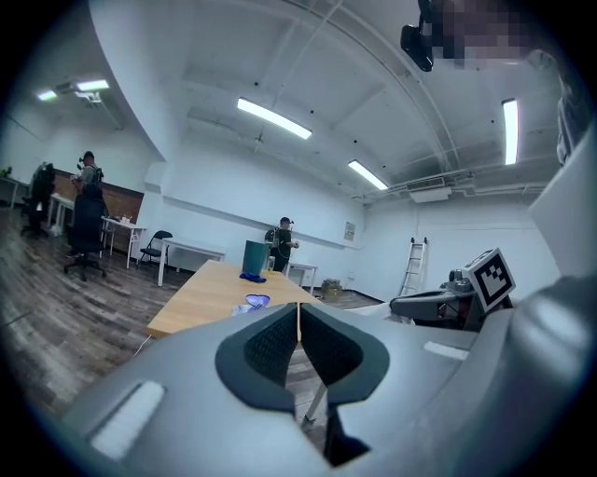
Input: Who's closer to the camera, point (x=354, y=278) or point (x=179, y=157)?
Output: point (x=179, y=157)
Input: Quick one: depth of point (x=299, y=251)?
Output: 3.60 m
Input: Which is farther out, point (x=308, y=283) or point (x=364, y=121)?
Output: point (x=308, y=283)
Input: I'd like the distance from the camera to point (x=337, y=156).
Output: 2.99 m
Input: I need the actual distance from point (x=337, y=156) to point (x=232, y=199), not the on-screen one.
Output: 2.57 m
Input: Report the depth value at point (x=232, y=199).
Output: 2.81 m
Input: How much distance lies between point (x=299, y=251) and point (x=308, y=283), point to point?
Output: 0.92 m
